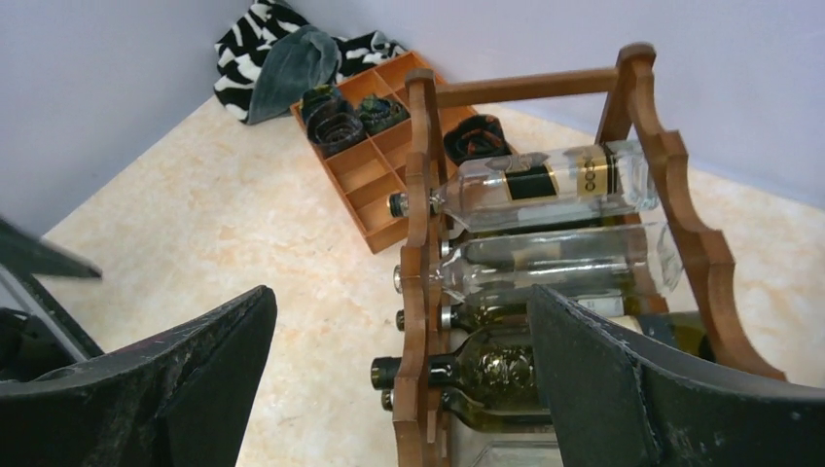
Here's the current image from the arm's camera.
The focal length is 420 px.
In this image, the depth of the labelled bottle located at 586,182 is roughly 408 millimetres.
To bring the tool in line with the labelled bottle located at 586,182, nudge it right.
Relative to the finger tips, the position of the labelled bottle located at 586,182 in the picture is higher.
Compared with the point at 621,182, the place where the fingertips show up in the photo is lower.
